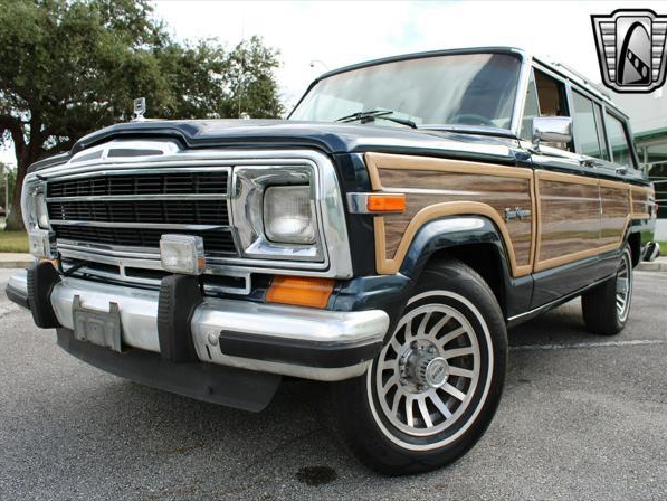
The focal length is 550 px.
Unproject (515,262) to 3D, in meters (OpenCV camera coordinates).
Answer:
(0.91, 0.06, 2.75)

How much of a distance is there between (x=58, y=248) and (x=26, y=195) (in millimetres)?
464

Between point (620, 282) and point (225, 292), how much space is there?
4214 millimetres

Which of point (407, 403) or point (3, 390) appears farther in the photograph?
point (3, 390)

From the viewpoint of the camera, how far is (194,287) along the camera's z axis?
204 centimetres

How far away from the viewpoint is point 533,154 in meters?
2.94

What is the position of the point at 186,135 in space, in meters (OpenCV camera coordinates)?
(-0.58, -0.45, 2.17)

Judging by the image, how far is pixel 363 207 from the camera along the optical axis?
189 centimetres

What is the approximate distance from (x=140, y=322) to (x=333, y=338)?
81 centimetres

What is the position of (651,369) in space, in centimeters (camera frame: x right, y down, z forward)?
(219, 82, 379)

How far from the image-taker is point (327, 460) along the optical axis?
2371 mm

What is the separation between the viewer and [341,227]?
187 cm

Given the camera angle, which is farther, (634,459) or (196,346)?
(634,459)

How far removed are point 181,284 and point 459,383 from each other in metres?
1.29

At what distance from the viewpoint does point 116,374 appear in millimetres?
2441

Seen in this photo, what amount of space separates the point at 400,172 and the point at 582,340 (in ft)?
10.8

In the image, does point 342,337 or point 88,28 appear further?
point 88,28

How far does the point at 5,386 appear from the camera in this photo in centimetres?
334

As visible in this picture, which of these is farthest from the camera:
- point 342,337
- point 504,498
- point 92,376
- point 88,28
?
point 88,28

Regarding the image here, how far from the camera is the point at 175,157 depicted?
6.95 feet

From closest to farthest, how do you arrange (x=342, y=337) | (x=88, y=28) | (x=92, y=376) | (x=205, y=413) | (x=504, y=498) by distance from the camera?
(x=342, y=337) → (x=504, y=498) → (x=205, y=413) → (x=92, y=376) → (x=88, y=28)

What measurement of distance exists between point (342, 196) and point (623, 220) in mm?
3486

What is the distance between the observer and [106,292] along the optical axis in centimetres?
236
